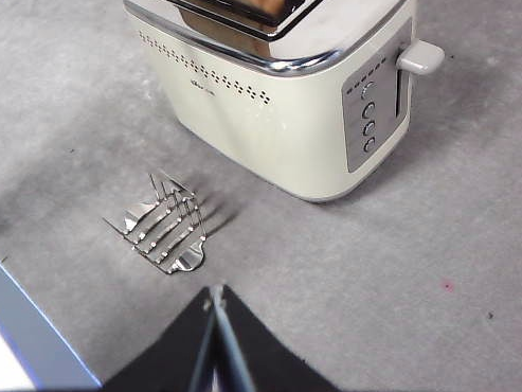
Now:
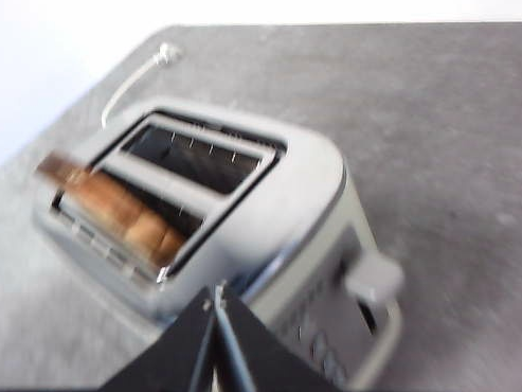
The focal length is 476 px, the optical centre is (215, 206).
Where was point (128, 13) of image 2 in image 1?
out of view
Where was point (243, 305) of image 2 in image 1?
on the gripper
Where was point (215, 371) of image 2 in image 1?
on the gripper
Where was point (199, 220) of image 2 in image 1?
out of view
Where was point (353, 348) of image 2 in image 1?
[384, 123]
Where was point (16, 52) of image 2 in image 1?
out of view
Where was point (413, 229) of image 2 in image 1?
hidden
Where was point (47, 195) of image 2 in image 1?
out of view
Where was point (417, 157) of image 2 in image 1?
[427, 11]
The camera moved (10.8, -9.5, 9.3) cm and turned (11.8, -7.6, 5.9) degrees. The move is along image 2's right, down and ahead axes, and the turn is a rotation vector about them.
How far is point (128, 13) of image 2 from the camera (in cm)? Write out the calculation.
In image 1: out of view, so can't triangulate
Depth by eye ≈ 112.6 cm
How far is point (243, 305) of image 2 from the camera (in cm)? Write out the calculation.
In image 1: it moves with the camera, so can't triangulate
Depth by eye ≈ 11.5 cm
